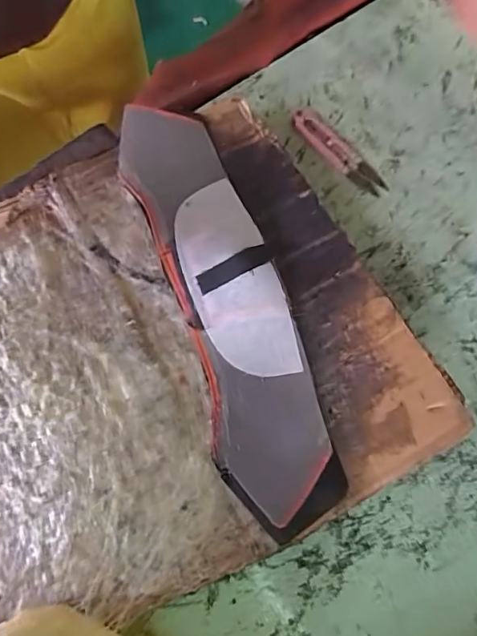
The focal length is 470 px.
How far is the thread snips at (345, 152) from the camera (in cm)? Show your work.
Edges: (298, 109), (386, 190)
Real span ≈ 10.2 cm
Span in the image = sqrt((386 - 298)^2 + (190 - 109)^2) = 120 px
Depth = focal length * real span / span in the image = 470 * 10.2 / 120 = 40.0 cm
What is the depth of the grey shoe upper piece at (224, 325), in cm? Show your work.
Edges: (150, 108), (290, 540)
Real span ≈ 30.8 cm
Span in the image = sqrt((290 - 150)^2 + (540 - 108)^2) = 454 px
Depth = focal length * real span / span in the image = 470 * 30.8 / 454 = 31.9 cm
